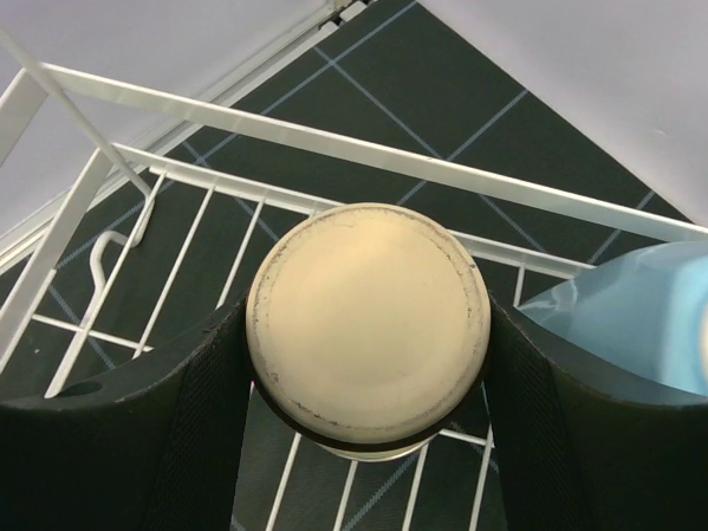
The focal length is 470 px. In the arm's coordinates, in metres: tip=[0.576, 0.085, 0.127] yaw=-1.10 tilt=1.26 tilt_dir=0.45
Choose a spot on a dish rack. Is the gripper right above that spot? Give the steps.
Dish rack: at (38, 82)
Spot straight below the gripper: (368, 307)
Offset right in the image: about -0.126 m
Offset up in the image: about 0.085 m
Image right, in the arm's axes = (cos(yaw), sin(yaw)) = (cos(-1.10), sin(-1.10)) = (0.454, -0.891)
Image up, in the arm's axes = (-sin(yaw), cos(yaw)) = (0.891, 0.454)
Move = offset right * image right + offset up * image up = -0.126 * (0.454, -0.891) + 0.085 * (0.891, 0.454) = (0.019, 0.151) m
New position = tip + move = (0.576, 0.085) + (0.019, 0.151) = (0.595, 0.236) m
Length of the move = sqrt(0.019^2 + 0.151^2) = 0.152 m
Lined up (within 0.02 m)? 0.152 >= 0.02, so no
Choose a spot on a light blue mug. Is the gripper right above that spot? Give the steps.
Light blue mug: at (666, 312)
Spot straight below the gripper: (368, 307)
Offset right in the image: about 0.065 m
Offset up in the image: about -0.013 m
Image right, in the arm's axes = (cos(yaw), sin(yaw)) = (cos(-1.10), sin(-1.10)) = (0.454, -0.891)
Image up, in the arm's axes = (-sin(yaw), cos(yaw)) = (0.891, 0.454)
Move = offset right * image right + offset up * image up = 0.065 * (0.454, -0.891) + (-0.013) * (0.891, 0.454) = (0.018, -0.064) m
New position = tip + move = (0.576, 0.085) + (0.018, -0.064) = (0.594, 0.021) m
Length of the move = sqrt(0.018^2 + (-0.064)^2) = 0.066 m
Lined up (within 0.02 m)? 0.066 >= 0.02, so no
